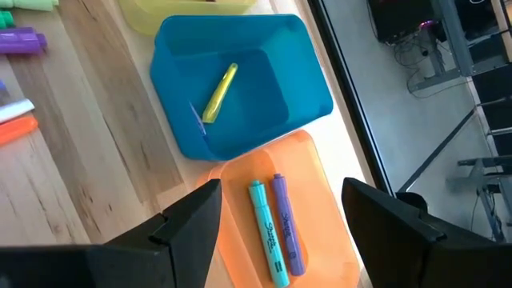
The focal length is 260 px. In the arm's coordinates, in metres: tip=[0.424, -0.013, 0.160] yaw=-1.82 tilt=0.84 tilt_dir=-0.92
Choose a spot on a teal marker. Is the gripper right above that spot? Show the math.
Teal marker: at (268, 232)
Spot straight below the gripper: (168, 202)
Offset right in the picture ≈ 0.107 m
Offset up in the picture ≈ -0.031 m
Picture right, in the arm's axes = (cos(yaw), sin(yaw)) = (cos(-1.82), sin(-1.82)) = (-0.247, -0.969)
Picture up, in the arm's axes = (-sin(yaw), cos(yaw)) = (0.969, -0.247)
Move = offset right × picture right + offset up × picture up = 0.107 × (-0.247, -0.969) + (-0.031) × (0.969, -0.247) = (-0.056, -0.096) m
Goal = tip + move = (0.424, -0.013) + (-0.056, -0.096) = (0.368, -0.109) m
Distance to move = √((-0.056)² + (-0.096)²) = 0.111 m
Lined up (within 0.02 m)? 0.111 ≥ 0.02, so no
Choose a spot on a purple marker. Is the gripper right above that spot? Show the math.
Purple marker: at (286, 224)
Spot straight below the gripper: (168, 202)
Offset right in the picture ≈ 0.135 m
Offset up in the picture ≈ -0.022 m
Picture right, in the arm's axes = (cos(yaw), sin(yaw)) = (cos(-1.82), sin(-1.82)) = (-0.247, -0.969)
Picture up, in the arm's axes = (-sin(yaw), cos(yaw)) = (0.969, -0.247)
Move = offset right × picture right + offset up × picture up = 0.135 × (-0.247, -0.969) + (-0.022) × (0.969, -0.247) = (-0.055, -0.125) m
Goal = tip + move = (0.424, -0.013) + (-0.055, -0.125) = (0.369, -0.138) m
Distance to move = √((-0.055)² + (-0.125)²) = 0.137 m
Lined up (within 0.02 m)? 0.137 ≥ 0.02, so no
